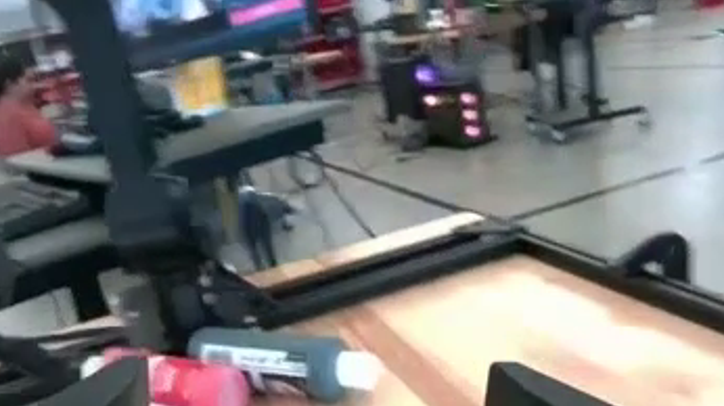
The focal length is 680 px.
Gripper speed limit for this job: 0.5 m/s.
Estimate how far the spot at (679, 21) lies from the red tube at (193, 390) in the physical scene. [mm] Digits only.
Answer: 7007
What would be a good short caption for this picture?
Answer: Bottles on a wooden workbench in a busy workshop
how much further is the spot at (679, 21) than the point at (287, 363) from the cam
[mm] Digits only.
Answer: 6133
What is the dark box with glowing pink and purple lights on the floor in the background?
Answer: A desktop computer tower
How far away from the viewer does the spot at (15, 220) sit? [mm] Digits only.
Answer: 965
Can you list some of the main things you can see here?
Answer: Two bottles, wooden tabletop, black frame, computer tower, monitor
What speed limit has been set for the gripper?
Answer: The gripper speed limit is set to 0.5 m/s.
